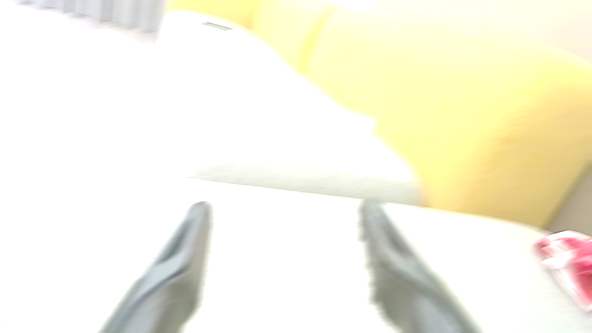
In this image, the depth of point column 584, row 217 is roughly 85.4 centimeters.
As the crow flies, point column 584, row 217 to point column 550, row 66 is 37.6 centimeters.
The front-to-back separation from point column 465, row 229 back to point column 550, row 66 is 18.6 centimeters.
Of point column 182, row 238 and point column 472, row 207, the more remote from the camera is point column 472, row 207.
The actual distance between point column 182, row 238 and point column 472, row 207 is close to 83.7 centimeters.
